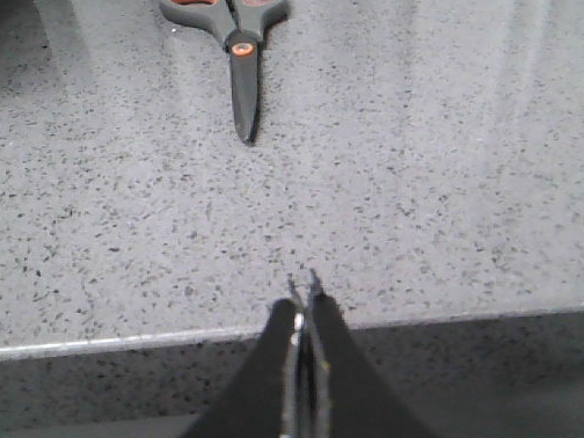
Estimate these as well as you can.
Which is closer to the camera if you compare the point at (446, 132) and the point at (174, 218)?
The point at (174, 218)
Is the point at (147, 89) more remote from the camera than the point at (567, 205)? Answer yes or no.
Yes
How far does the point at (147, 89) sit from the point at (567, 205)?
200 mm
So how far away from us is the point at (49, 121) in this picture?
266 mm
